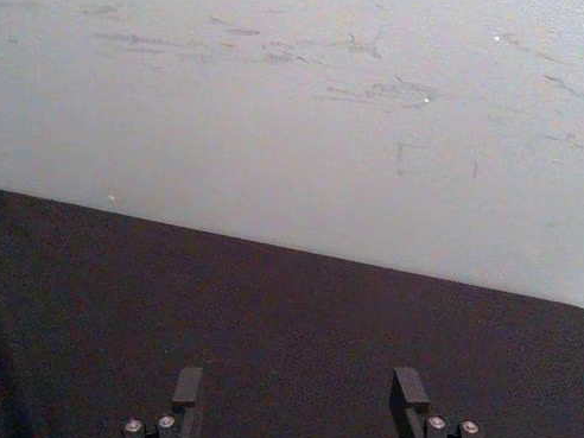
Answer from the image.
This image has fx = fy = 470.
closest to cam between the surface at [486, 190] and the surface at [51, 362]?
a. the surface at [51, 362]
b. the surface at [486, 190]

a

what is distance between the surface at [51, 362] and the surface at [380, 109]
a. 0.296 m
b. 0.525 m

a

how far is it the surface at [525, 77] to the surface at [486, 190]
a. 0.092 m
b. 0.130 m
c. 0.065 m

a

